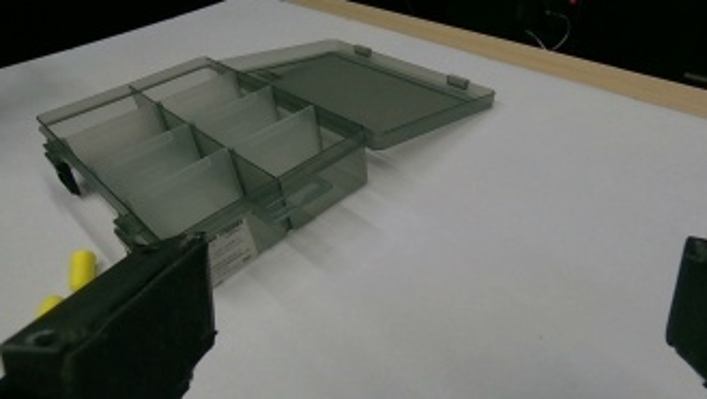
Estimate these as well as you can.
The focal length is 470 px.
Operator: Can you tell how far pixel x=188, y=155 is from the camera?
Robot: 31.7cm
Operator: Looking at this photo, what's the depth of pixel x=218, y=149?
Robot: 29.1cm
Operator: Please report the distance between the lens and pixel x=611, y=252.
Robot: 23.0cm
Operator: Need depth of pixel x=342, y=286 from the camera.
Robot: 24.0cm
